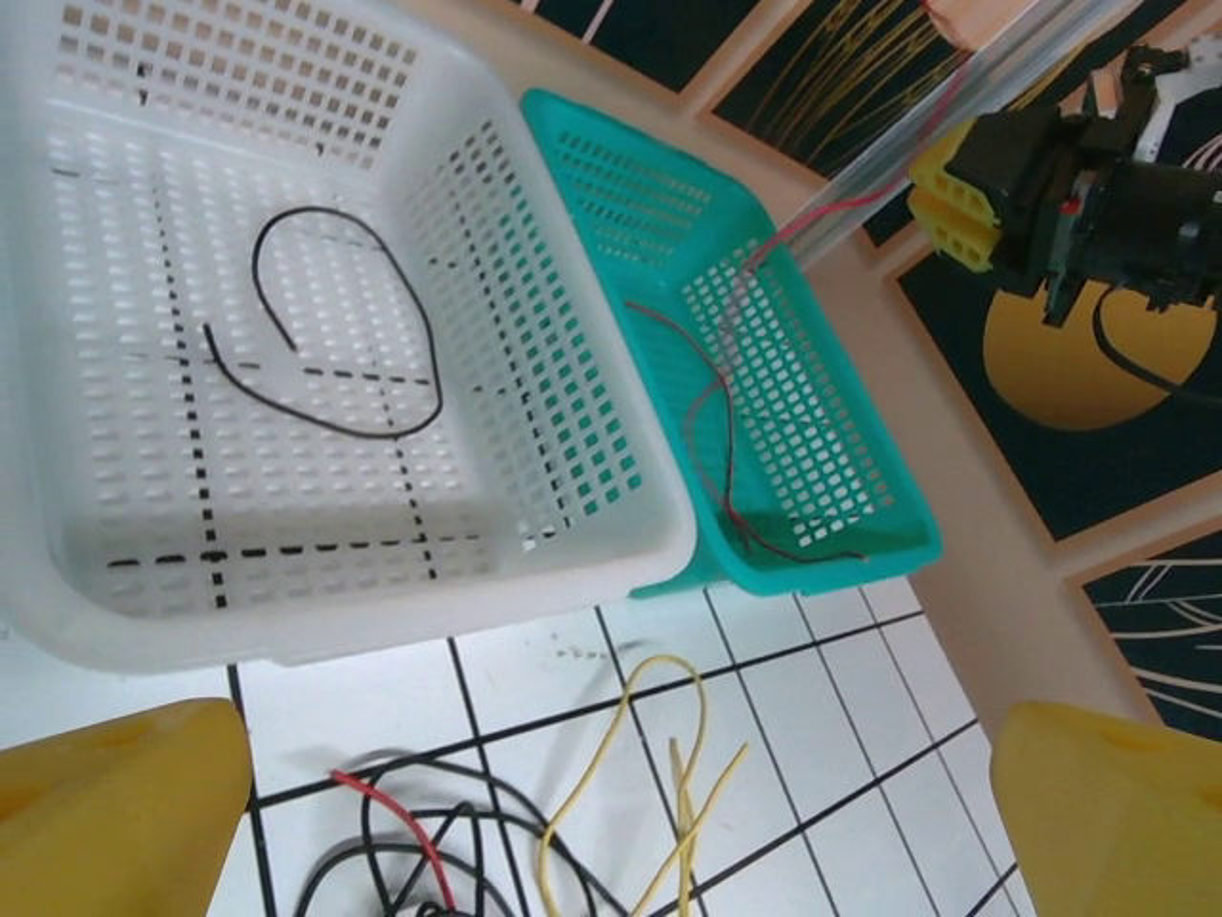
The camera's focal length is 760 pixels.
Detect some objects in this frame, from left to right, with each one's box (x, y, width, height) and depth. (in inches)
- white plastic basket: [0, 0, 695, 671], 11.8 in
- black wire: [361, 755, 267, 162], 13.5 in
- teal plastic basket: [523, 90, 416, 504], 22.8 in

